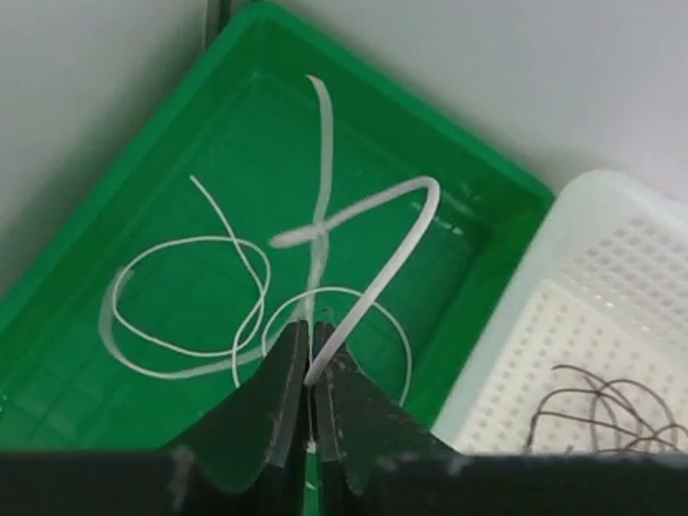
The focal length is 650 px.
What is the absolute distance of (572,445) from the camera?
454 mm

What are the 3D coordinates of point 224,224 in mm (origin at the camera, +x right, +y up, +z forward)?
(-84, 22, 437)

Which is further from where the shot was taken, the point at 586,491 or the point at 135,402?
the point at 135,402

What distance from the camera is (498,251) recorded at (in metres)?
0.462

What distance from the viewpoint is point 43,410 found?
38.1 cm

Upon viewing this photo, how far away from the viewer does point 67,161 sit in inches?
14.65

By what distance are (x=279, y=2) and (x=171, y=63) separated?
0.285 feet

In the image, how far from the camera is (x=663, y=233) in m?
0.411

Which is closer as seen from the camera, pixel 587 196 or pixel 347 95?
pixel 587 196

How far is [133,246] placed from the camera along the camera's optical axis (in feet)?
1.367

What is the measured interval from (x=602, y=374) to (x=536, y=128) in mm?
185

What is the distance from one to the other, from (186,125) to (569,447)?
33.9 cm

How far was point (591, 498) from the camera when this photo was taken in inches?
1.23

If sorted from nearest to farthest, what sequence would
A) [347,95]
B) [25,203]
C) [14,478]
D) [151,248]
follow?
[14,478]
[25,203]
[151,248]
[347,95]

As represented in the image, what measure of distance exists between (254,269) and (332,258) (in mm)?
54

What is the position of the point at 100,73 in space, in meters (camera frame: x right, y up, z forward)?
(-0.134, 0.100, 0.345)

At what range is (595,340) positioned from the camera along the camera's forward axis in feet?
1.573

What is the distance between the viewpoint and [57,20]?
27.9 cm

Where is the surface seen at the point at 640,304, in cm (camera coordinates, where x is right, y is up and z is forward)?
(20.7, -3.3, 46.6)

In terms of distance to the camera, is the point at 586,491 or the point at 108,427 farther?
the point at 108,427

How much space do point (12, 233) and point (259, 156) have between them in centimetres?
17.0

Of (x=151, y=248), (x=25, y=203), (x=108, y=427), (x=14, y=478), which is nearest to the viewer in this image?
(x=14, y=478)

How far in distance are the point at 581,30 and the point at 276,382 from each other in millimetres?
305
